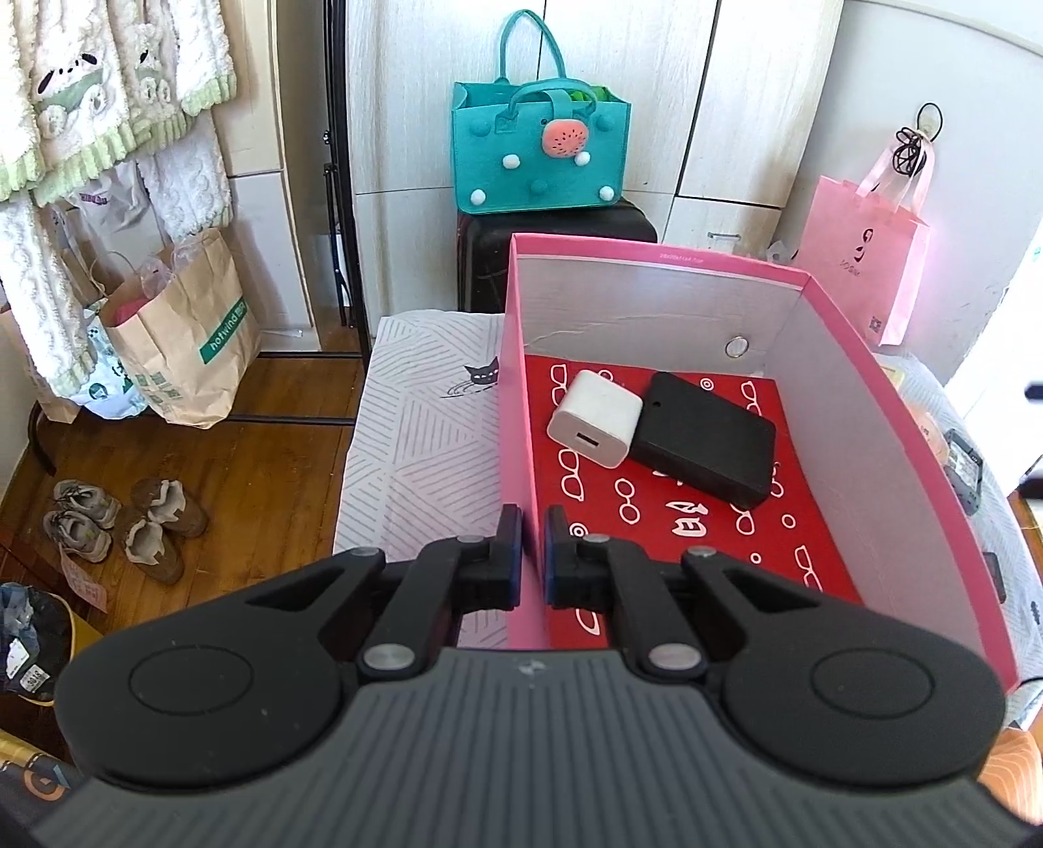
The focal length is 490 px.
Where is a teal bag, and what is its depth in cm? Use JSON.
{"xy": [545, 142], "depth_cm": 67.9}
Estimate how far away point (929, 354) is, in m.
0.697
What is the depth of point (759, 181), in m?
1.012
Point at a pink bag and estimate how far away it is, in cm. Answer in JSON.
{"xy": [864, 245], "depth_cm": 77.3}
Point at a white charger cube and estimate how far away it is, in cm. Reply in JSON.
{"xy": [595, 416], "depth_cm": 25.4}
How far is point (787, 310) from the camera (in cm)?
30.3
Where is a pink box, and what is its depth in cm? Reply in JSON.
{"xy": [606, 301], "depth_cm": 29.5}
